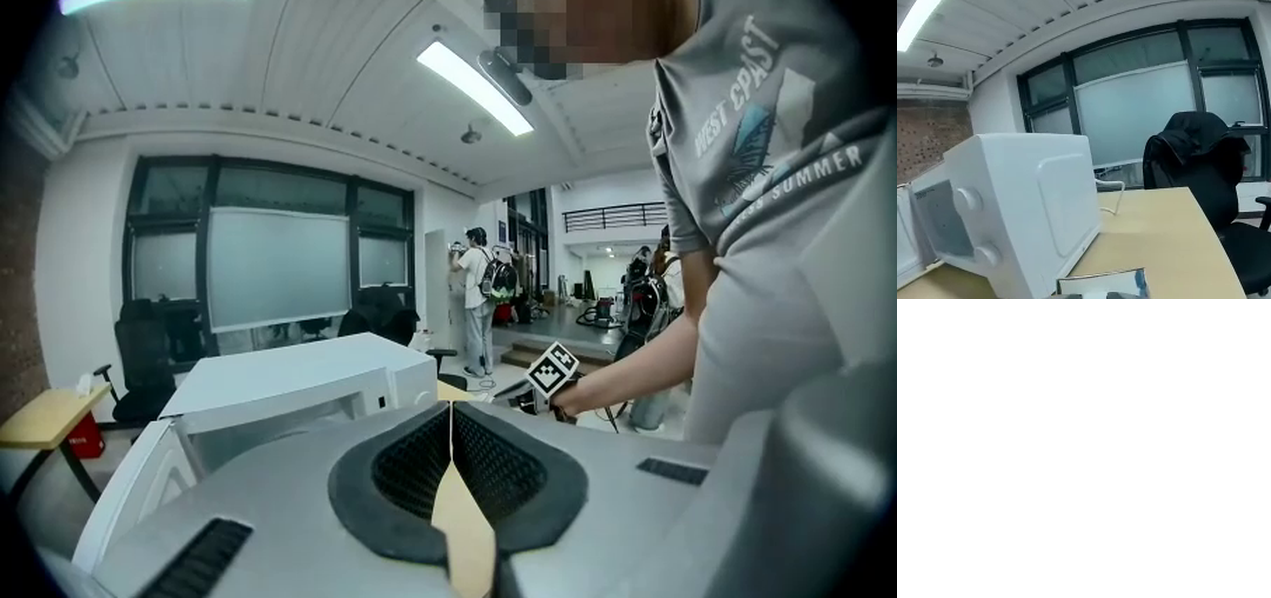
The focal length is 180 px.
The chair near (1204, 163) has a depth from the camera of 2.7 ft.
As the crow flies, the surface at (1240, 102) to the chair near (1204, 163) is 5.3 ft.
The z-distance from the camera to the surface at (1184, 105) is 6.7 ft.
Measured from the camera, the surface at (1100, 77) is 8.3 ft away.
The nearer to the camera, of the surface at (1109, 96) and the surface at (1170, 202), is the surface at (1170, 202).
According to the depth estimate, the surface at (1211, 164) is 2.7 ft from the camera.
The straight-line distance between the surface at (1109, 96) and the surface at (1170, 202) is 6.8 ft.
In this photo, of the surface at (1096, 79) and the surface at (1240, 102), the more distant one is the surface at (1096, 79).
